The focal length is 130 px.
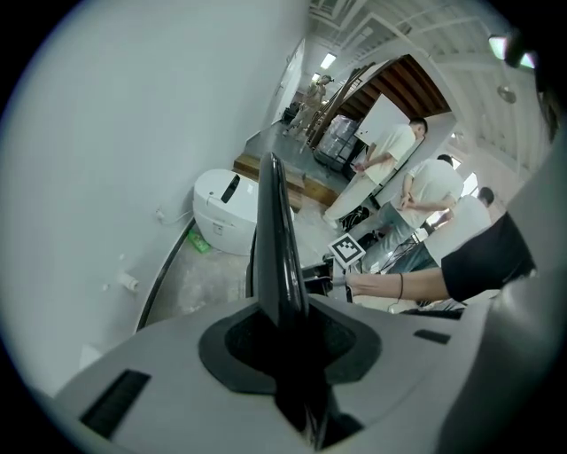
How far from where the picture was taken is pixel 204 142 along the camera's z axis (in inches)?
28.25

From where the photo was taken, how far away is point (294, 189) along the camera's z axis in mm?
1863

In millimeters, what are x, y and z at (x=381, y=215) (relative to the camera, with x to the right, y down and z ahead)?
(989, -165, 1244)

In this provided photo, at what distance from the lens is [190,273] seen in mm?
819

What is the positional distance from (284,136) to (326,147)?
1.24 meters

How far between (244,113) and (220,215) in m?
1.21

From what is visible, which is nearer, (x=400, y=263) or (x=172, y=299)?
(x=172, y=299)

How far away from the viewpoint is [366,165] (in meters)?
1.32

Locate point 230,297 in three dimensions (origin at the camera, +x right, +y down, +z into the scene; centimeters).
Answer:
(-39.6, 47.0, 85.0)

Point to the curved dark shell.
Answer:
(275, 239)

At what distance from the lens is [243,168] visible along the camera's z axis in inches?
65.54

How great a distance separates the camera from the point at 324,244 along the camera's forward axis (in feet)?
5.29

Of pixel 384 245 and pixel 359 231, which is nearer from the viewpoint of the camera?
pixel 384 245

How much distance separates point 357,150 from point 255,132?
2.12 m

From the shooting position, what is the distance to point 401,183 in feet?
6.83

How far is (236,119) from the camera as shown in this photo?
1011mm

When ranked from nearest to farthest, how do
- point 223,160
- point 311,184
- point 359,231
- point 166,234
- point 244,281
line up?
point 166,234
point 244,281
point 223,160
point 359,231
point 311,184

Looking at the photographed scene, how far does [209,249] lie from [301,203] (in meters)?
1.23
